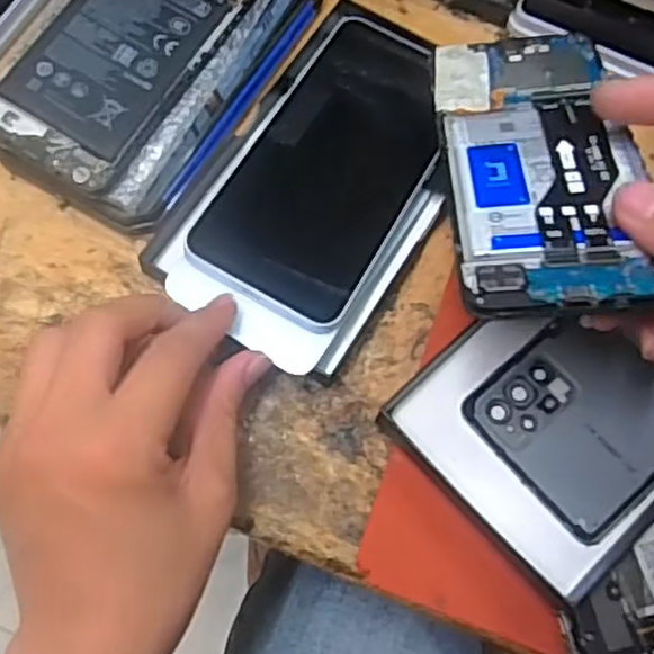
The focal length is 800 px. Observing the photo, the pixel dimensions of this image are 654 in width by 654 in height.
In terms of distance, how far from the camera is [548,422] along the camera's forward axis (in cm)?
34.1

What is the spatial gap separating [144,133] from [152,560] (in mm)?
188

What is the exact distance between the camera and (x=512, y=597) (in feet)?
1.066

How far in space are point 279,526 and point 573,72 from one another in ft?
0.756

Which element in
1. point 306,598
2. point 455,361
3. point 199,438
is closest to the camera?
point 199,438

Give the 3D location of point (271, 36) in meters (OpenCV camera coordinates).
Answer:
(-0.028, -0.147, 0.393)

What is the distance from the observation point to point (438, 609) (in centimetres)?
32.2

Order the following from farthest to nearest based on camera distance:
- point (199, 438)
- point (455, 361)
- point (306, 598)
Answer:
point (306, 598) > point (455, 361) > point (199, 438)

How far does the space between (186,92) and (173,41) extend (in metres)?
0.025

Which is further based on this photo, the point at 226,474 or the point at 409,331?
the point at 409,331

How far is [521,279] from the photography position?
27.5 centimetres

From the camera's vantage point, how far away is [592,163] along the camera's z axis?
0.305 m

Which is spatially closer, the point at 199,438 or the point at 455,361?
the point at 199,438

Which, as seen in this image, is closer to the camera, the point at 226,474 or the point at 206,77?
the point at 226,474

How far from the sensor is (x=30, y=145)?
34.6 centimetres

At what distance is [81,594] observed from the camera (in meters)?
0.270

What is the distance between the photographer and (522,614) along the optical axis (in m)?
0.323

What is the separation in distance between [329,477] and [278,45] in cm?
21.3

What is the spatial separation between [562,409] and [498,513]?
0.174ft

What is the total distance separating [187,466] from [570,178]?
7.04 inches

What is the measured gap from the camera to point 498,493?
12.98 inches

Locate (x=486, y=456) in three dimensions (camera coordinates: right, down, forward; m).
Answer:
(0.066, 0.053, 0.335)

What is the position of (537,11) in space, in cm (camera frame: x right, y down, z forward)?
(10.7, -16.2, 40.7)
